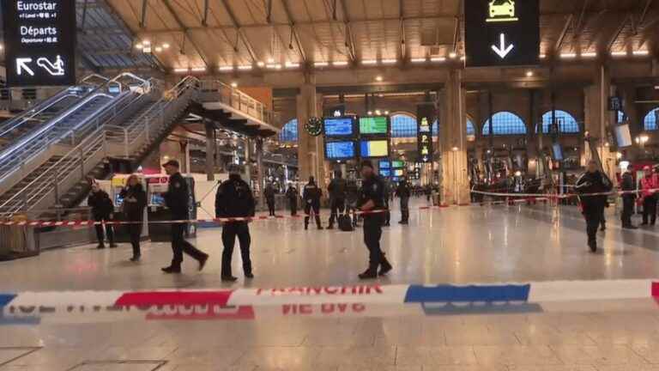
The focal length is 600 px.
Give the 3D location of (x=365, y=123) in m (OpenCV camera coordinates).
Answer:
(1.32, -2.30, 22.03)

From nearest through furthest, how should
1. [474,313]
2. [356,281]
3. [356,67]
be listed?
[474,313], [356,281], [356,67]

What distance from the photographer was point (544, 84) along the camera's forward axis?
36688 mm

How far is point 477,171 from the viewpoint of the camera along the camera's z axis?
4138 cm

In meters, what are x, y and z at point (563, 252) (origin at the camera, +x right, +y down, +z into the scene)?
(3.84, 1.09, 9.79)

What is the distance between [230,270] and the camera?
25.9 ft

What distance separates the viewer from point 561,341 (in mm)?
4645

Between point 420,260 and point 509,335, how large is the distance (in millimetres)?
4543

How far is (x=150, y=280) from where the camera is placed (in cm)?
812

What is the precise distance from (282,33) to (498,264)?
85.5 ft

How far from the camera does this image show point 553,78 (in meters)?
36.0

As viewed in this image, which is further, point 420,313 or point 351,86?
point 351,86

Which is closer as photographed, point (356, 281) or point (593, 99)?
point (356, 281)

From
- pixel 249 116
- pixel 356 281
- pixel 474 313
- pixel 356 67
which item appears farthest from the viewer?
pixel 356 67

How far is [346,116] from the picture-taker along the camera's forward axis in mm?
21594

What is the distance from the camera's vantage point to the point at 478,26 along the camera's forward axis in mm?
10234

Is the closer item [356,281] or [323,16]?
[356,281]

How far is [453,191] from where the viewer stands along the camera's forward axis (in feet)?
120

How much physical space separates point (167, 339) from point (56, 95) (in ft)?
60.9

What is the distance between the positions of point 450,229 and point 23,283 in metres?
9.95

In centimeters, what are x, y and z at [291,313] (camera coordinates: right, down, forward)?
(-29, 97, 450)

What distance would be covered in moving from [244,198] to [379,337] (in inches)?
135

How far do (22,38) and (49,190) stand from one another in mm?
5387
